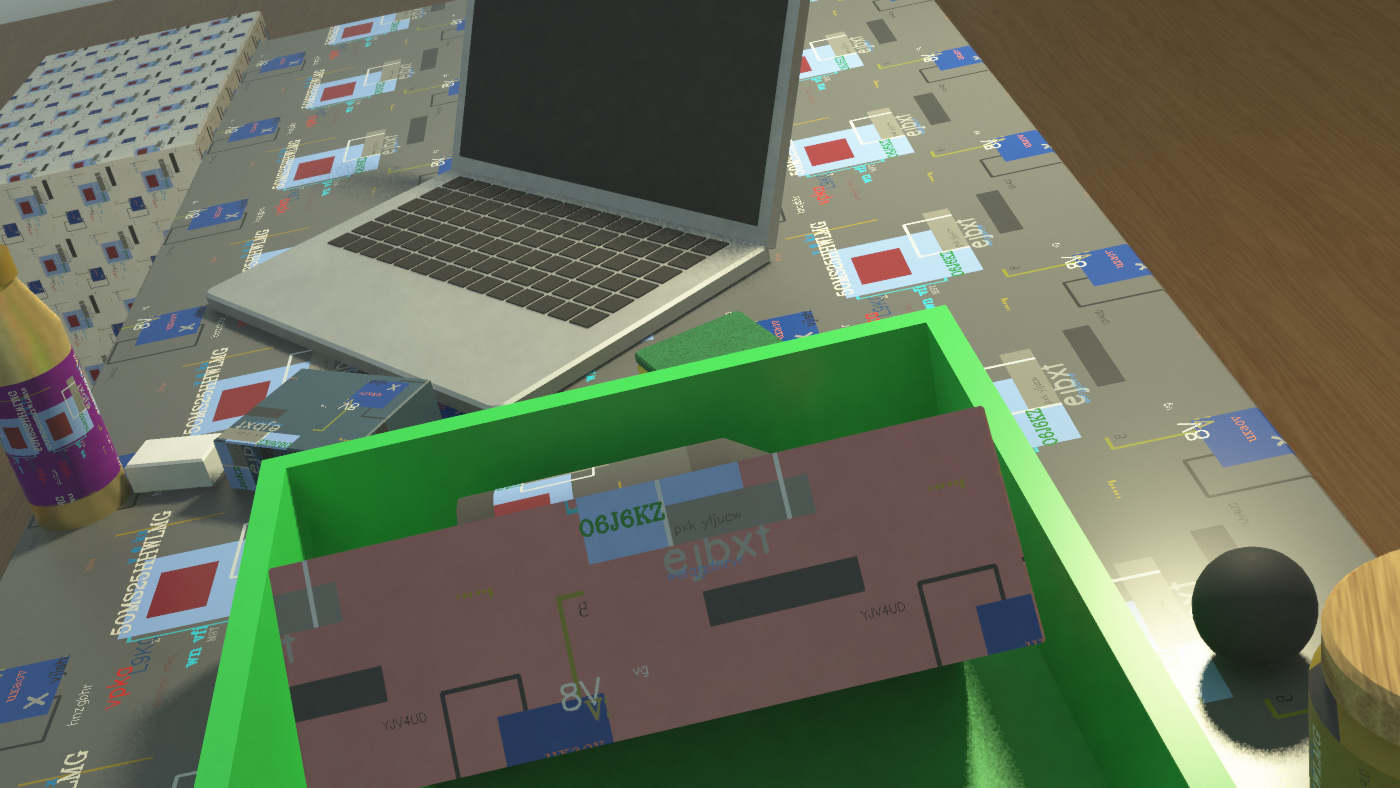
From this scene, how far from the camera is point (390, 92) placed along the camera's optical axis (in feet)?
4.552

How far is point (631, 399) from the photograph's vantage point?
70.7 cm

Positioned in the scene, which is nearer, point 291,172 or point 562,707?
point 562,707

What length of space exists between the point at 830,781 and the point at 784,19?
49.5 cm

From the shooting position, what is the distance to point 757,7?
95.1 cm

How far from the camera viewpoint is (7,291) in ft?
2.620

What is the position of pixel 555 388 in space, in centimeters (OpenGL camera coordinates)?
(-7.5, 0.3, -87.1)

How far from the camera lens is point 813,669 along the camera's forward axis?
45.8 cm

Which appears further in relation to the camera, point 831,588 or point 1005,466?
point 1005,466

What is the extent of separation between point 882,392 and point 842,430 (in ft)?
0.080

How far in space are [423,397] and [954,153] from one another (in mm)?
395

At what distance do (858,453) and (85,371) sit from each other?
88.08 inches

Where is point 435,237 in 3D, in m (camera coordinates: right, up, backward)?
(-0.168, 0.099, -1.060)

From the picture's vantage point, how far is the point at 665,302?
0.917 m

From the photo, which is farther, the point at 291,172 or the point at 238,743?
the point at 291,172

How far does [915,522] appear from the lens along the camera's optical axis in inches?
18.32

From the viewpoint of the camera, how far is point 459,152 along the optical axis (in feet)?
3.803
